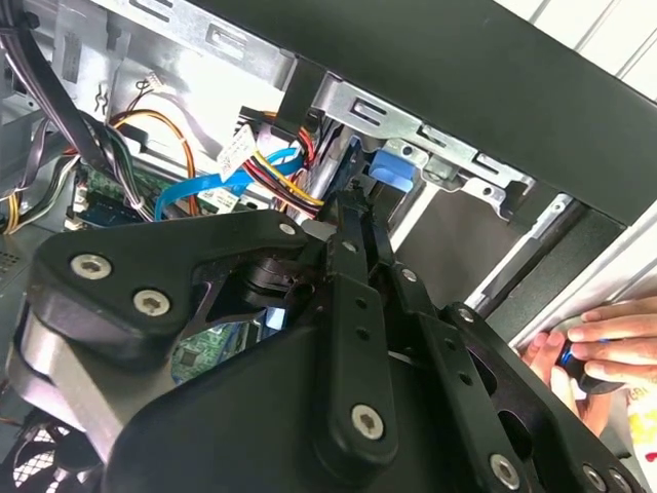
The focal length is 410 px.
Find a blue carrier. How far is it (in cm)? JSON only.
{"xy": [395, 164], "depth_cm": 14.9}
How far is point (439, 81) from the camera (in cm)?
12.1
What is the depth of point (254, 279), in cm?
11.1
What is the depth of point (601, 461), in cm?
8.1
